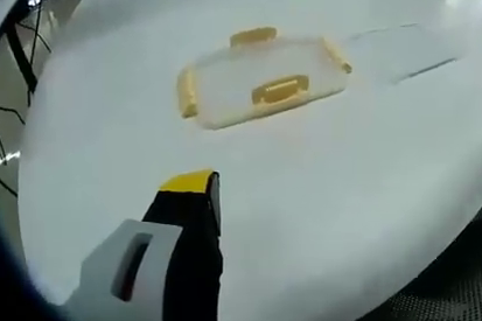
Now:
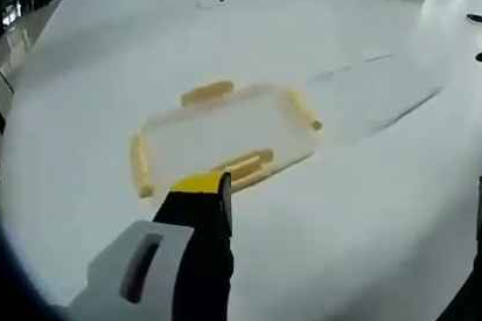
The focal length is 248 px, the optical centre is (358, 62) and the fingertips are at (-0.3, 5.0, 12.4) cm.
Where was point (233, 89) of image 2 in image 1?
[276, 35]
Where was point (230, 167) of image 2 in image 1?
[269, 88]
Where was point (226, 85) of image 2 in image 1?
[270, 31]
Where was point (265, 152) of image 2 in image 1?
[303, 77]
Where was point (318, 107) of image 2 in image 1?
[348, 57]
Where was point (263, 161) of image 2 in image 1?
[299, 87]
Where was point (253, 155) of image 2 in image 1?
[292, 79]
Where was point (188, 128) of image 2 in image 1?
[233, 64]
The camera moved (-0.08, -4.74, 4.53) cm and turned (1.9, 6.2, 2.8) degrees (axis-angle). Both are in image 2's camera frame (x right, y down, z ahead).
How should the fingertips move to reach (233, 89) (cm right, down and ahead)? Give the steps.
In image 1: (276, 35)
Lens distortion: too large to triangulate
Depth ≈ 27.1 cm
Right of the camera ≈ -15.0 cm
Down from the camera ≈ 3.2 cm
Offset = (right, down, depth) - fingertips = (-15.0, 3.2, 27.1) - (-0.3, 5.0, 12.4) = (-14.7, -1.8, 14.7) cm
Would the fingertips close on that exact spot? no
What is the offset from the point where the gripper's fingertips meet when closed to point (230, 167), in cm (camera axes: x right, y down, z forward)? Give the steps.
In image 1: (269, 88)
Lens distortion: too large to triangulate
Depth ≈ 16.0 cm
Right of the camera ≈ -9.8 cm
Down from the camera ≈ 8.1 cm
Offset = (right, down, depth) - fingertips = (-9.8, 8.1, 16.0) - (-0.3, 5.0, 12.4) = (-9.5, 3.1, 3.6) cm
Would the fingertips close on that exact spot? no
